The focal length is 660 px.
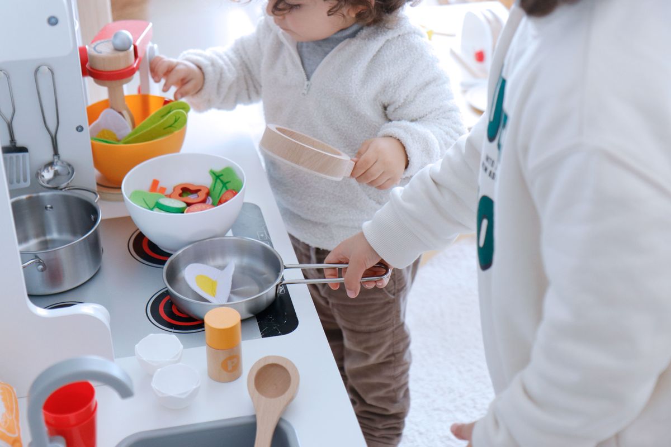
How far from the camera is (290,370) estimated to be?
70cm

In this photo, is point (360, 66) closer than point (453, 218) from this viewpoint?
No

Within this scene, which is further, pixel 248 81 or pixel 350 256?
pixel 248 81

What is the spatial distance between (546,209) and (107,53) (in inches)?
31.8

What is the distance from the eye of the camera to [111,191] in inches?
40.9

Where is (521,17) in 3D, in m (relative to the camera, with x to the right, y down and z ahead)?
(0.17, -0.18, 0.58)

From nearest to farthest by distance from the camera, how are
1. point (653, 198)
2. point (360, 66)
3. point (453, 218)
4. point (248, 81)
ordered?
point (653, 198) → point (453, 218) → point (360, 66) → point (248, 81)

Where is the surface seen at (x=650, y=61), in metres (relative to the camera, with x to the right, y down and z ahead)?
(0.21, -0.11, 0.44)

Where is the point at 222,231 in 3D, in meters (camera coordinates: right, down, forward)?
(-0.16, 0.01, 0.92)

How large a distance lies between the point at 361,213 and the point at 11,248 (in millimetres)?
613

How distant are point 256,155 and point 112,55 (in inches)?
11.7

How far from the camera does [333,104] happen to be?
1.08 meters

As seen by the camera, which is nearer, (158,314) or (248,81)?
(158,314)

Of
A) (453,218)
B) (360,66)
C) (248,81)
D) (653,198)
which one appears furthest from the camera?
(248,81)

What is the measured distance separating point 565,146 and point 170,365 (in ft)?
1.58

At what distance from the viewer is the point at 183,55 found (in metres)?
1.22

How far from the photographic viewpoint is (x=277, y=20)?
3.32ft

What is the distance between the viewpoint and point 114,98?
42.3 inches

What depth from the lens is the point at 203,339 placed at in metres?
0.79

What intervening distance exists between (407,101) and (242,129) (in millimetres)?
377

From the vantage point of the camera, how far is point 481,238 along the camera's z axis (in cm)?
65

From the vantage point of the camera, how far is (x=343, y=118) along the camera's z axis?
42.6 inches

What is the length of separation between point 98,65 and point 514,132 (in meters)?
0.76
